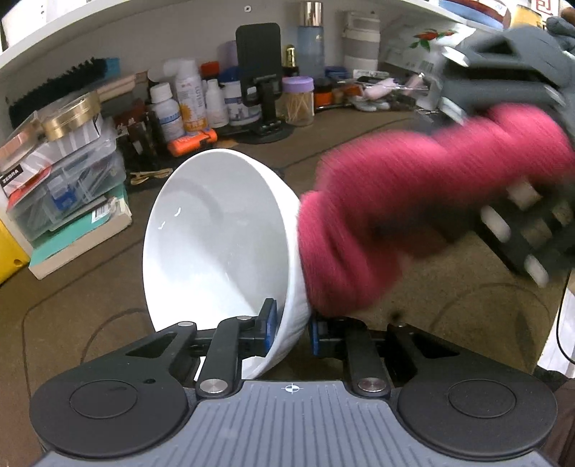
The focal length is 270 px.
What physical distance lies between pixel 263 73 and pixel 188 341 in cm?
34.8

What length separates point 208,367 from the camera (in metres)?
0.067

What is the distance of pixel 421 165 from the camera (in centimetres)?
6.2

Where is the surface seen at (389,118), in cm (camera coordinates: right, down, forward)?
(17.1, -22.0, 41.4)

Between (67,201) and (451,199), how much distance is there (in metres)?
0.330

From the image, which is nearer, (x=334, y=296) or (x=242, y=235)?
(x=334, y=296)

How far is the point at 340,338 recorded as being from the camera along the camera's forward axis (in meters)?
0.095

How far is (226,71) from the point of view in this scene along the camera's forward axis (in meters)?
0.349

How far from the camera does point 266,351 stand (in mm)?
98

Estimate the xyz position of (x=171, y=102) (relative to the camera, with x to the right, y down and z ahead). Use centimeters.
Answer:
(-17.7, -20.4, 32.4)

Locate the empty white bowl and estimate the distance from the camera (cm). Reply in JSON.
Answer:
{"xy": [219, 248], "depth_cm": 15.2}

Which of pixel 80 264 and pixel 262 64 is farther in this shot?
pixel 262 64

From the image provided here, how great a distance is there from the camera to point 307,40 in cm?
39.4

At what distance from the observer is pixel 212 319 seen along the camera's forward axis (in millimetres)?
152

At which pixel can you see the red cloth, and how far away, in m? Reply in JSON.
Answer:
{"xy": [386, 174], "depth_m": 0.067}

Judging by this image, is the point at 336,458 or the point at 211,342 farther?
the point at 211,342

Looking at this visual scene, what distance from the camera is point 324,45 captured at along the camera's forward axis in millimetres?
450

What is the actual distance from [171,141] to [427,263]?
1.108 ft

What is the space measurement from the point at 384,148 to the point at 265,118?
0.327 meters
